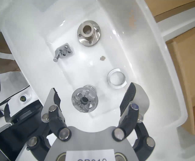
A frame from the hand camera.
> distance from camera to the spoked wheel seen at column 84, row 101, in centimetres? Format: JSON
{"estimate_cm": 15.9}
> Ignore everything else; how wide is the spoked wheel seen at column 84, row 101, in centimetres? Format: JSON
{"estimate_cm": 5.7}
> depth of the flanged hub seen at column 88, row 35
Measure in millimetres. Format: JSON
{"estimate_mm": 166}
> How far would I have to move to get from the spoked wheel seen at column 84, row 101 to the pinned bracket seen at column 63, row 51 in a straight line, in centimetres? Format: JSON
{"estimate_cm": 13.4}
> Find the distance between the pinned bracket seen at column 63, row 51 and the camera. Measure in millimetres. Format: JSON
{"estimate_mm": 185}
